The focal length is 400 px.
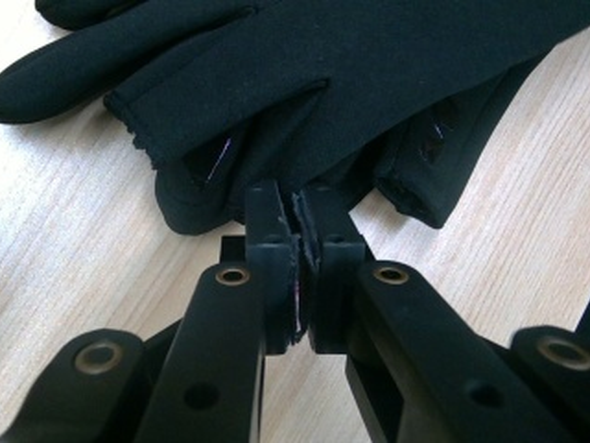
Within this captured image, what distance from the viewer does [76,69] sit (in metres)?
0.11

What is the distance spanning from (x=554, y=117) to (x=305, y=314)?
13.4cm

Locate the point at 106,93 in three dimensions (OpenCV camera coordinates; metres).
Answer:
(-0.059, -0.040, 0.120)

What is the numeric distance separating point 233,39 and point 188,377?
0.09 meters

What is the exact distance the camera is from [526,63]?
0.499 feet

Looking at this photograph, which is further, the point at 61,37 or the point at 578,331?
the point at 578,331

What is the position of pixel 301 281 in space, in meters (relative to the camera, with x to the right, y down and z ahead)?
(0.001, 0.013, 0.090)

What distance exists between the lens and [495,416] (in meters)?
0.05

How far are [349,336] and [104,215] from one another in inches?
3.25

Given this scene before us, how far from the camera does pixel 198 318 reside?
0.06 metres

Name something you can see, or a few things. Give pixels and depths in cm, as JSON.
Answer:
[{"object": "gloves", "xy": [349, 83], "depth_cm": 11.2}]

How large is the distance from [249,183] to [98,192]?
0.167 feet

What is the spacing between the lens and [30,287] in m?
0.11

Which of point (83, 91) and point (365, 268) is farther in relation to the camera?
point (83, 91)

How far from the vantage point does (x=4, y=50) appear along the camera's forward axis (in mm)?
114

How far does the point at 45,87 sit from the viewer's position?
0.11 meters

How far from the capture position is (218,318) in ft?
0.21

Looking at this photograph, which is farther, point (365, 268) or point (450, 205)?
point (450, 205)
